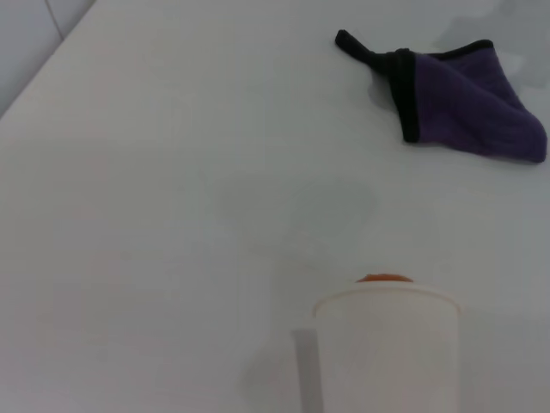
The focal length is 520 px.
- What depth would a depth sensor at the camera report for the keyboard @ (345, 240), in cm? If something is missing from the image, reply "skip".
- skip
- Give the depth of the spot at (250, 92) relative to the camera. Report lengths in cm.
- 43.1 cm
